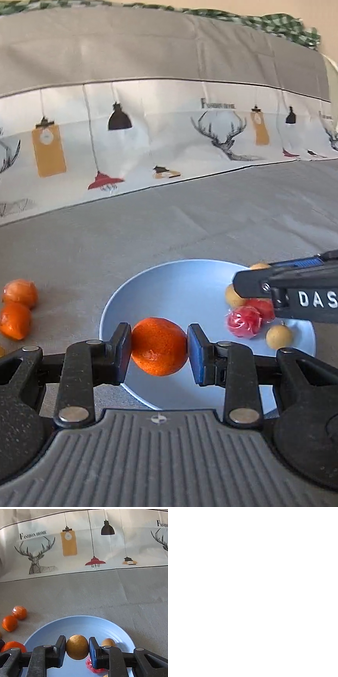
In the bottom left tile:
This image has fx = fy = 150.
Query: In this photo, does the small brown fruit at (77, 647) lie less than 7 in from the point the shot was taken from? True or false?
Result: true
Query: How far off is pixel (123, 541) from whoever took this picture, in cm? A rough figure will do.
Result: 58
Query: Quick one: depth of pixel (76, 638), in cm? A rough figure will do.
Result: 13
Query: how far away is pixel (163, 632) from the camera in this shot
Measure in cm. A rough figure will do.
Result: 26
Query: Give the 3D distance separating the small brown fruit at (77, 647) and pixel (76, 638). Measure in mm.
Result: 8
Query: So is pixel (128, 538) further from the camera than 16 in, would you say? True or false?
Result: true
